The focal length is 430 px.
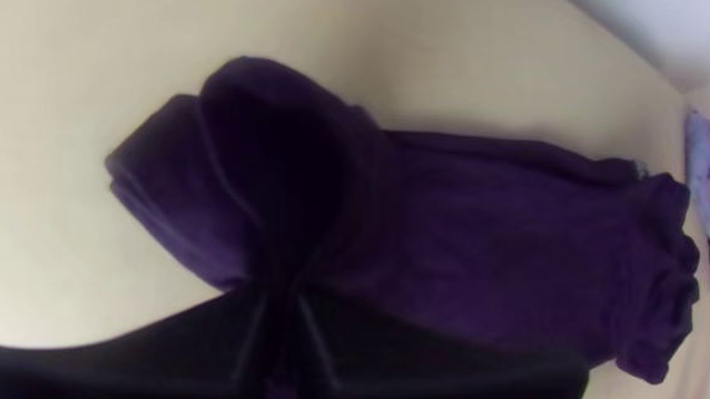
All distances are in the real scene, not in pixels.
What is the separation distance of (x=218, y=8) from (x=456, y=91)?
0.591 ft

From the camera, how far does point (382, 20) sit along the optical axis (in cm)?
28.6

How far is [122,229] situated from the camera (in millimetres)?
196

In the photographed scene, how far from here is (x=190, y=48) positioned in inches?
8.73

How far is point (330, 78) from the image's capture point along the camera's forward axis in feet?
0.856

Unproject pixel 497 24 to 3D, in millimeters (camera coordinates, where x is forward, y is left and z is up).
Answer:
(347, -133, 153)

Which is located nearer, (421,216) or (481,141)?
(421,216)

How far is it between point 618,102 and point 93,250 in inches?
21.60

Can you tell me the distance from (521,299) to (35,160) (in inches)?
12.91

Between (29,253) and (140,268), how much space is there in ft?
0.204

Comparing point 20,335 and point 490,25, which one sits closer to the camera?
point 20,335

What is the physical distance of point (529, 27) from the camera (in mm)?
371

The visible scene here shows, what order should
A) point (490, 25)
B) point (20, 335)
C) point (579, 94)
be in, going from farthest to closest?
point (579, 94), point (490, 25), point (20, 335)

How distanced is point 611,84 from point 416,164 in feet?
1.141

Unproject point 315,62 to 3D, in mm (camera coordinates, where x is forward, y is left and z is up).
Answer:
(257, 23, 86)

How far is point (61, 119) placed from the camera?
0.606ft

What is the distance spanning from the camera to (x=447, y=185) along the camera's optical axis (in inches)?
10.84

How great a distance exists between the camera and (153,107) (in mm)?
209

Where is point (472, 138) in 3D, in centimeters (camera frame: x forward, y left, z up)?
(29.4, -8.4, 4.2)

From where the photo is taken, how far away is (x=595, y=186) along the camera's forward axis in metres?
0.349

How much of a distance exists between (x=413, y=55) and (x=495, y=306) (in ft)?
0.613

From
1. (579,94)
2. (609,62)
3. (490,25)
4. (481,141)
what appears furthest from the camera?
(609,62)
